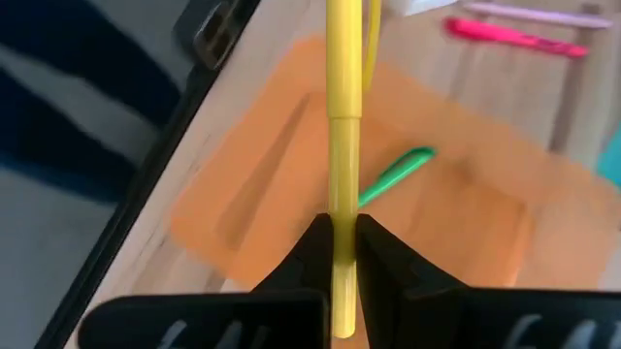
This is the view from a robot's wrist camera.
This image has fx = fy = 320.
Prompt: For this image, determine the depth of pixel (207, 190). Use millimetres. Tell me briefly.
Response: Maybe 280 mm.

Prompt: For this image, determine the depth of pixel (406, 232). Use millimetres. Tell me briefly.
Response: Maybe 268 mm.

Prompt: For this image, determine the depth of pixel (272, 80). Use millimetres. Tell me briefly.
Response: Maybe 309 mm.

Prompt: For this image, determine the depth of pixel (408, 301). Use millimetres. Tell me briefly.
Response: Maybe 62 mm.

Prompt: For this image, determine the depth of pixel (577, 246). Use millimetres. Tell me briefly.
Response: Maybe 263 mm.

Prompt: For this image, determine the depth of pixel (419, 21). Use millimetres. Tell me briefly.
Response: Maybe 327 mm.

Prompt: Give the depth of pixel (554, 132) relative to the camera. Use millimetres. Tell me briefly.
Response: 291 mm.

